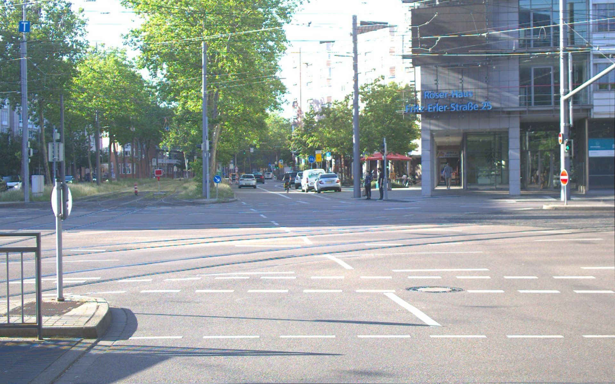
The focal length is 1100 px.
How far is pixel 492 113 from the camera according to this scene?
208 ft

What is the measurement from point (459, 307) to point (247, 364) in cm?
440

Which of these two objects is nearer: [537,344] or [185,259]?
[537,344]

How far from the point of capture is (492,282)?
50.6 ft

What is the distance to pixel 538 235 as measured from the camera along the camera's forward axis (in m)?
25.9

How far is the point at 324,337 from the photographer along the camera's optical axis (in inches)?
406

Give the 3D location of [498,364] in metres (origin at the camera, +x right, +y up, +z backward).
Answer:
(1.55, -1.41, -8.80)

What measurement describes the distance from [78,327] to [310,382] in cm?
300

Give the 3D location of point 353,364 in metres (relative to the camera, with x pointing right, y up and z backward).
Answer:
(0.39, -1.42, -8.90)

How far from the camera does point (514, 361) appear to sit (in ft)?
29.4

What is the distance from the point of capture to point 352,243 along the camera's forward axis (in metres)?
23.9

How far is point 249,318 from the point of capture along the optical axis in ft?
38.5

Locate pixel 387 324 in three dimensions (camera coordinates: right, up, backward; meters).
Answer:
(0.85, -1.39, -11.27)

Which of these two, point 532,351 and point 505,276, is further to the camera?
point 505,276

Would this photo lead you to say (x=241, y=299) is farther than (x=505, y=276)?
No

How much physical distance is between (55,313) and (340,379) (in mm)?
4145

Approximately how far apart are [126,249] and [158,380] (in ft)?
49.9

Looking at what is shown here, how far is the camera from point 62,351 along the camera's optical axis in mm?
9395

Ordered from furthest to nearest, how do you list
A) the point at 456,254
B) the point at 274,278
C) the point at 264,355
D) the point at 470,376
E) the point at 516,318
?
1. the point at 456,254
2. the point at 274,278
3. the point at 516,318
4. the point at 264,355
5. the point at 470,376

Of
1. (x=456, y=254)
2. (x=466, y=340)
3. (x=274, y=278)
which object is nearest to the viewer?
(x=466, y=340)

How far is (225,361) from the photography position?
29.4ft

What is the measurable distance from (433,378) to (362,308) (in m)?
4.21

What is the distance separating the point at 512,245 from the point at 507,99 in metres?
41.8
